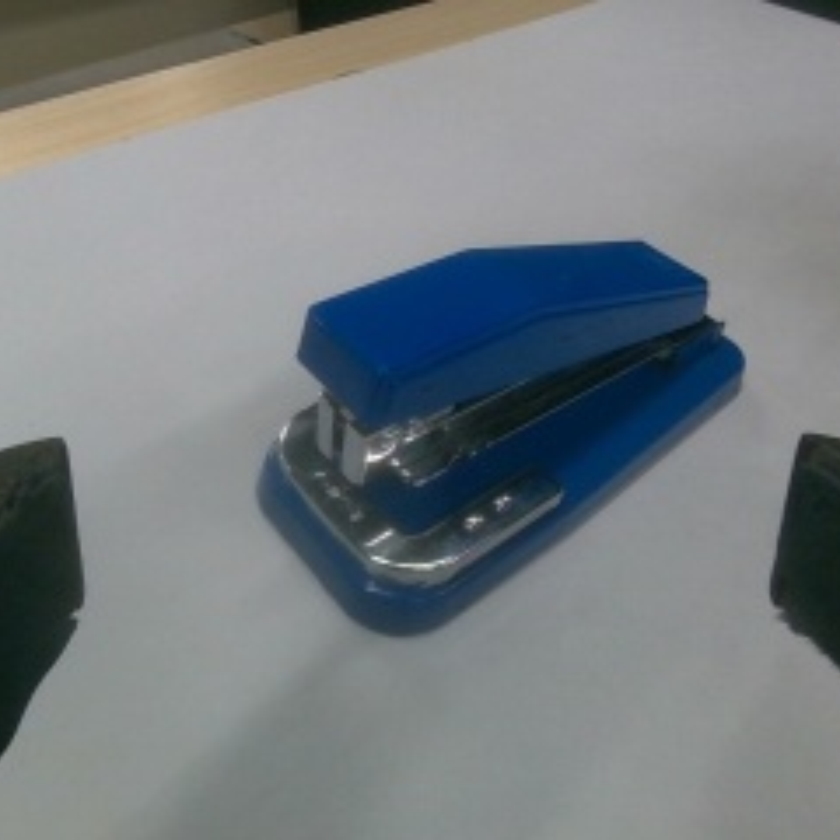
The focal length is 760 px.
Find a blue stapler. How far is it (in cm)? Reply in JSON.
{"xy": [519, 365], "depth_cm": 15.1}
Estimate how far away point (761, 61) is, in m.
0.386
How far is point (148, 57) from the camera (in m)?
1.451
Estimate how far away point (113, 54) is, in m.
1.415
